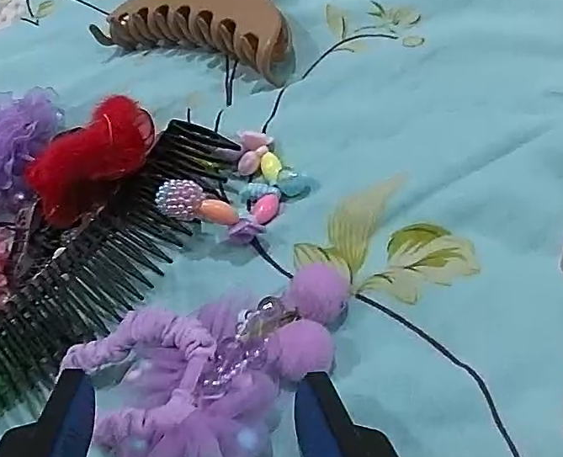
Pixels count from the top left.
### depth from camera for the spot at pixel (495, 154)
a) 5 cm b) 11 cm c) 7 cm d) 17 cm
d

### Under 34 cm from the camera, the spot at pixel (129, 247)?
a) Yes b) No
a

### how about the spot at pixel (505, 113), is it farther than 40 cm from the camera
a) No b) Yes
a

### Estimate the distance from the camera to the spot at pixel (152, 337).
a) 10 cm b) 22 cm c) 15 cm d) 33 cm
c

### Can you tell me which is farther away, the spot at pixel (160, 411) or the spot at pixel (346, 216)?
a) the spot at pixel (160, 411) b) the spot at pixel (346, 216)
b

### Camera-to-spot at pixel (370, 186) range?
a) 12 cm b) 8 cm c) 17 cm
c

